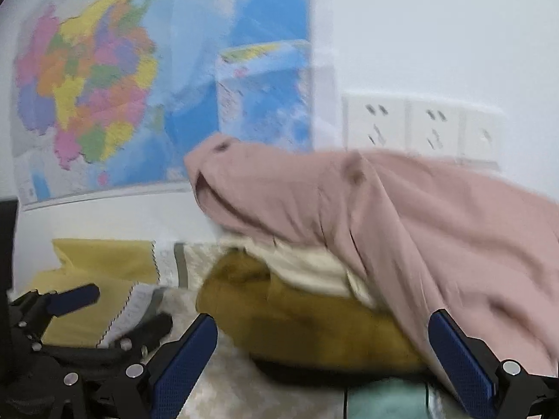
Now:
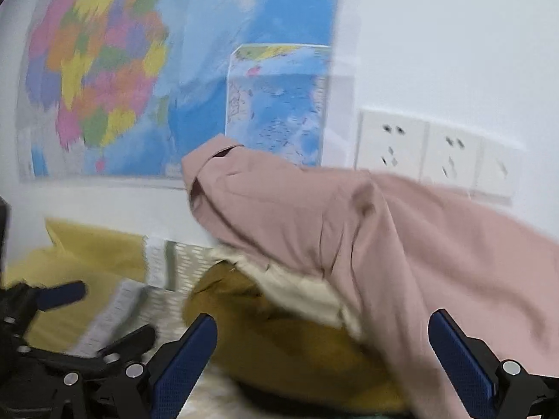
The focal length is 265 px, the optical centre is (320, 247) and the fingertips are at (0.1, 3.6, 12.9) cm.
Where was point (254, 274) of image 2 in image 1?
[262, 255]
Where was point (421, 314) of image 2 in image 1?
[419, 267]
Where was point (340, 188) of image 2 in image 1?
[332, 163]
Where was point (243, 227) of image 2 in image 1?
[247, 209]
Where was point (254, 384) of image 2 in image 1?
[273, 359]
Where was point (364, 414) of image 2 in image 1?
[380, 377]
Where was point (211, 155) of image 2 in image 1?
[210, 150]
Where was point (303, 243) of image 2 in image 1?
[304, 216]
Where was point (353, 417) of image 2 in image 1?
[370, 383]
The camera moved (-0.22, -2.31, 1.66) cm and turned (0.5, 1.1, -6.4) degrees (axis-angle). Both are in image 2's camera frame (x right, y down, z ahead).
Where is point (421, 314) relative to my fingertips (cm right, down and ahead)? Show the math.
Same point in image 1: (419, 267)
Lens distortion: too large to triangulate
Depth ~ 16.5 cm
Right of the camera ~ 6.8 cm
Down from the camera ~ 4.5 cm
Offset = (right, down, depth) - fingertips = (6.8, 4.5, 16.5) - (0.1, 3.6, 12.9) = (6.7, 0.9, 3.6) cm
Would the fingertips close on that exact spot? no
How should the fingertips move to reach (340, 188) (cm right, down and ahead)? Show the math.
Same point in image 1: (332, 163)
Lens distortion: too large to triangulate
Depth ~ 20.2 cm
Right of the camera = (x - centre x) * depth / focal length = (340 - 320) * 20.2 / 265 = 1.5 cm
Down from the camera = (y - centre y) * depth / focal length = (188 - 247) * 20.2 / 265 = -4.5 cm
Offset = (right, down, depth) - fingertips = (1.5, -4.5, 20.2) - (0.1, 3.6, 12.9) = (1.4, -8.1, 7.3) cm
Would the fingertips close on that exact spot? no
